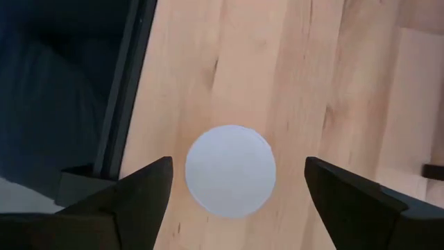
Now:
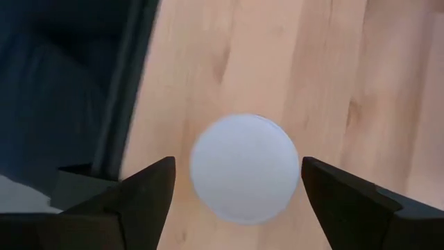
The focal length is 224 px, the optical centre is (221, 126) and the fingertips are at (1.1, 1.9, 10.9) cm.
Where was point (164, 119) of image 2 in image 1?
[159, 122]
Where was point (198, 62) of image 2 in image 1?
[190, 72]
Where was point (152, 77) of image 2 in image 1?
[149, 84]
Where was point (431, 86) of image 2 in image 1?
[397, 90]
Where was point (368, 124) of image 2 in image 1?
[341, 126]
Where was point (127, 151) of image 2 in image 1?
[126, 152]
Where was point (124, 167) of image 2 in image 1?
[123, 168]
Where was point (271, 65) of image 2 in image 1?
[256, 76]
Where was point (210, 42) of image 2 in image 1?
[201, 55]
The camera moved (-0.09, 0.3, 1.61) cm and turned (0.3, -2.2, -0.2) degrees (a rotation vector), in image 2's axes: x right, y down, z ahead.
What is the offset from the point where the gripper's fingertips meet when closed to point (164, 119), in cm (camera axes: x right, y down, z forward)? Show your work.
Match in image 1: (159, 122)
Lens distortion: small
Without the rotation = (159, 122) rotated by (-0.3, 2.2, 0.2) degrees = (168, 123)
Shift in x = 168 − 164 = 4 px, too small to triangulate
Estimated depth ≈ 14.6 cm
Right of the camera = (x − centre x) × depth ÷ focal length = (164 − 221) × 14.6 ÷ 224 = -3.7 cm
Down from the camera = (y − centre y) × depth ÷ focal length = (119 − 126) × 14.6 ÷ 224 = -0.5 cm
From the fingertips = (right, down, depth) − fingertips = (-3.7, -0.5, 14.6) − (1.1, 1.9, 10.9) = (-4.8, -2.4, 3.7) cm
If I closed now, would that point be between the fingertips? no
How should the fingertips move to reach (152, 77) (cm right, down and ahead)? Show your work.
Match in image 1: (149, 84)
Lens distortion: small
Without the rotation = (149, 84) rotated by (-0.3, 2.2, 0.2) degrees = (159, 85)
Shift in y = 85 − 77 = 8 px, too small to triangulate
Estimated depth ≈ 14.8 cm
Right of the camera = (x − centre x) × depth ÷ focal length = (152 − 221) × 14.8 ÷ 224 = -4.6 cm
Down from the camera = (y − centre y) × depth ÷ focal length = (77 − 126) × 14.8 ÷ 224 = -3.2 cm
From the fingertips = (right, down, depth) − fingertips = (-4.6, -3.2, 14.8) − (1.1, 1.9, 10.9) = (-5.7, -5.1, 3.9) cm
If I closed now, would that point be between the fingertips? no
